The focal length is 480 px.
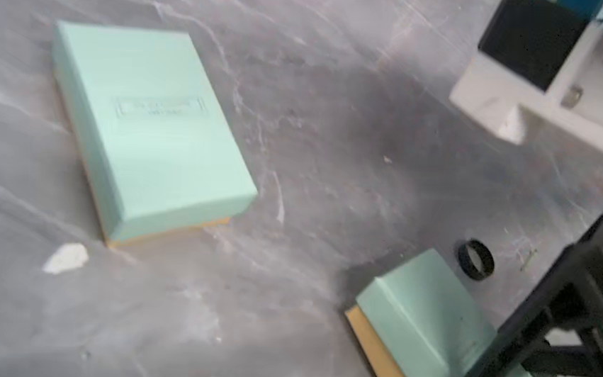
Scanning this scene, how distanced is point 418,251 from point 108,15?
187 millimetres

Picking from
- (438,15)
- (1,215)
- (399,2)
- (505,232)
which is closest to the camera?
(1,215)

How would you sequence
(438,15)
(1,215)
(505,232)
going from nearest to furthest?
(1,215)
(505,232)
(438,15)

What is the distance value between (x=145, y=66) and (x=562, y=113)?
0.496ft

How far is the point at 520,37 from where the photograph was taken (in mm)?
144

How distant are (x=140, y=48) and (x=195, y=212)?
0.066 metres

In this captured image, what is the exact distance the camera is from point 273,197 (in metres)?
0.227

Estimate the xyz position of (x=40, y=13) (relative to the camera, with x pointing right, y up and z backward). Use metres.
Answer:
(-0.108, 0.070, -0.218)

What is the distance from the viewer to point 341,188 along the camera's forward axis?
250 millimetres

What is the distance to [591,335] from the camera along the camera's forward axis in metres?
0.136

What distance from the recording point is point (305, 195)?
0.773 ft

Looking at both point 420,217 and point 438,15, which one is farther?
point 438,15

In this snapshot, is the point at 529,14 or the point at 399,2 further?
the point at 399,2

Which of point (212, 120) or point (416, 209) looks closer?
point (212, 120)

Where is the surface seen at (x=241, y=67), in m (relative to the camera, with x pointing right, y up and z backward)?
(-0.030, 0.061, -0.260)

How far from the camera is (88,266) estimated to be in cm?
17.6

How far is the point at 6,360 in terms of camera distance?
6.04 inches

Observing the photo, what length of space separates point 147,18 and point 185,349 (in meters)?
0.153

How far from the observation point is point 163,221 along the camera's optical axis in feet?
0.573

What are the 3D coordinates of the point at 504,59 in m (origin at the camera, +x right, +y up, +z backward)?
(0.067, 0.040, -0.148)

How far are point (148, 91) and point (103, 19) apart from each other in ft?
0.225

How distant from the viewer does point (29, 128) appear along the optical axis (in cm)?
19.1

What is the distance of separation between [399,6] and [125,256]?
30.4 cm
